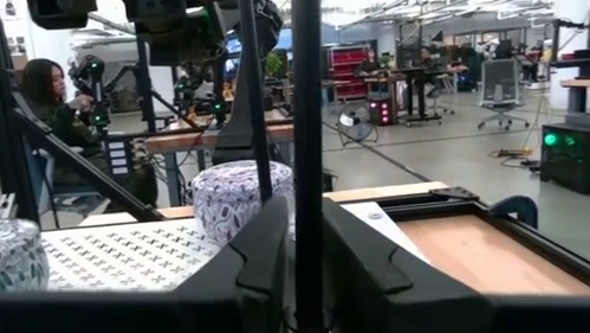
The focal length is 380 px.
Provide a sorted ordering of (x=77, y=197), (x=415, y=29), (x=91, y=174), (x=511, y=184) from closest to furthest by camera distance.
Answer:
1. (x=91, y=174)
2. (x=77, y=197)
3. (x=511, y=184)
4. (x=415, y=29)

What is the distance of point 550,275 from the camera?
0.46 m

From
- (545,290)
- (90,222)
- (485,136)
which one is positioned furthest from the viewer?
(485,136)

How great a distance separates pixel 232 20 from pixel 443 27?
19.025 feet

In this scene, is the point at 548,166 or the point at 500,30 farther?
the point at 500,30

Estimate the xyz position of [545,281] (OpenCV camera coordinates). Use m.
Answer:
(0.272, 0.124, 0.442)

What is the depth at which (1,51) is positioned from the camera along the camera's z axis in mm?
525

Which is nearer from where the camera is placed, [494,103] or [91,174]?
[91,174]

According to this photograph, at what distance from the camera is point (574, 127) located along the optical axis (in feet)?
10.10

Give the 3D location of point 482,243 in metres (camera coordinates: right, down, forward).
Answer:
(0.253, 0.103, 0.542)

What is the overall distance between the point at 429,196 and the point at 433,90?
5.53 m

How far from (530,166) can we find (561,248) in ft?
11.68

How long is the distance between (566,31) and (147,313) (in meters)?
4.67

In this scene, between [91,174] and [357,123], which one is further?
[357,123]

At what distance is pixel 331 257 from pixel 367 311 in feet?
0.06

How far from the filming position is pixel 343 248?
0.08 m

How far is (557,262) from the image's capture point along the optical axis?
0.47 m

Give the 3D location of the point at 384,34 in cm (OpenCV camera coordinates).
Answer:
(128.1, -188.8, 550.6)

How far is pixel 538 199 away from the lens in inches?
114.86

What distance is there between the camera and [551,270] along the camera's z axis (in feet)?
1.52

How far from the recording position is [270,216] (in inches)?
3.56

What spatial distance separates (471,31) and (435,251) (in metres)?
5.84

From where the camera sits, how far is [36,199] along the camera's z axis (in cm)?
58.9
